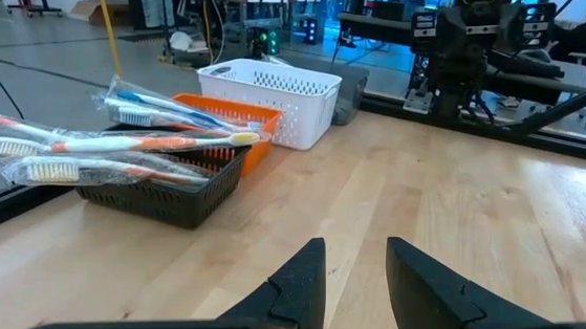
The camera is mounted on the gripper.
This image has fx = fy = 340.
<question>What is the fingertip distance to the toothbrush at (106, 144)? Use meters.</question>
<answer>The gap is 0.292 m.</answer>
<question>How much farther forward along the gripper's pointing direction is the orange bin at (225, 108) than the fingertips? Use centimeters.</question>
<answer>39.6 cm ahead.</answer>
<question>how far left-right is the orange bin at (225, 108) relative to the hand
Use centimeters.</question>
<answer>About 14.9 cm left, I think.</answer>
